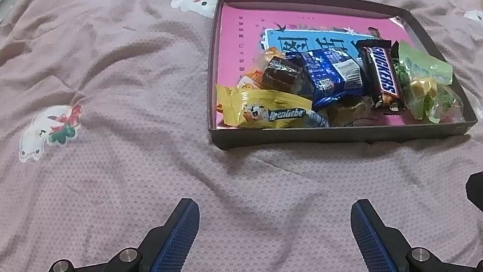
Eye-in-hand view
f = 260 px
Excluding the object nearer the left edge of the view, which one remains, the yellow packet at pixel (246,108) or the blue packet at pixel (332,72)? the blue packet
Someone told to hand over the left one of the yellow packet at pixel (246,108) and the blue packet at pixel (332,72), as seen in this photo, gives the yellow packet at pixel (246,108). Was that wrong? no
